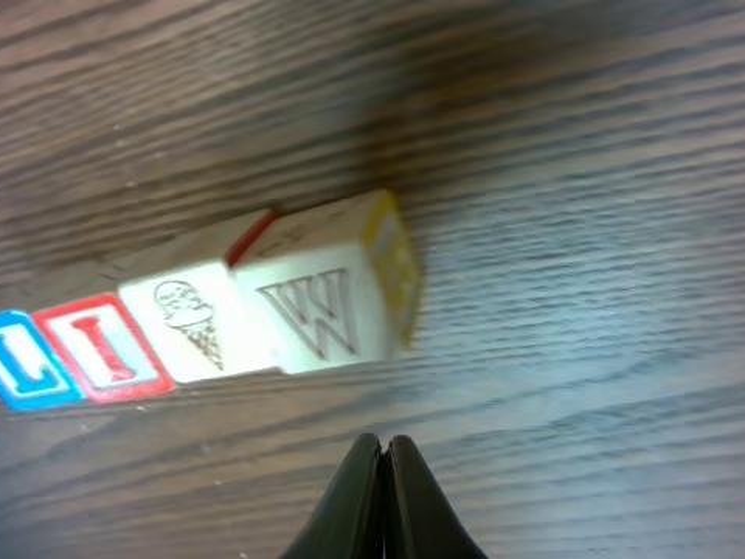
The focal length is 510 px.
Q: Is the gripper going to be short of the blue-faced block near <2, 342> even after moving 2cm in the direction it points?
A: yes
Q: Along the approach vector, what's the offset from the TCP to the red-faced block near <87, 326> in cm? Round it. Just the number.
A: 3
Q: Where's the red-faced block near <87, 326> relative to the claw, left or right?
A: left
Q: Need the left-right offset of the blue-faced block near <2, 342> wrt the fingertips. In cm, please. Round it.
A: 10 left
